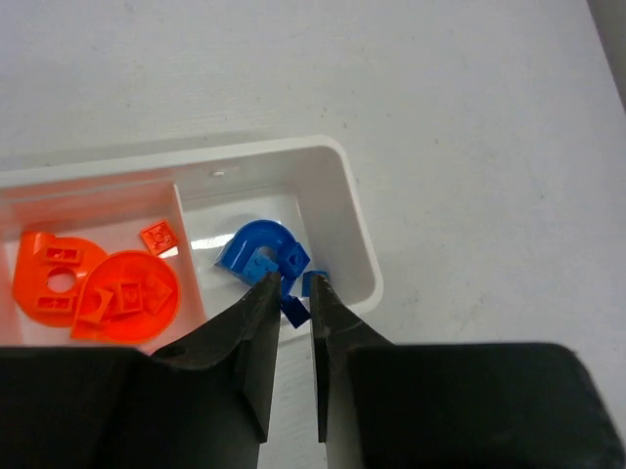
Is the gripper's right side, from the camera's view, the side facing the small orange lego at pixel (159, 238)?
No
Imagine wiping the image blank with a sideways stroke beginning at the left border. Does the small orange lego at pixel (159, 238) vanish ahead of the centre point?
Yes
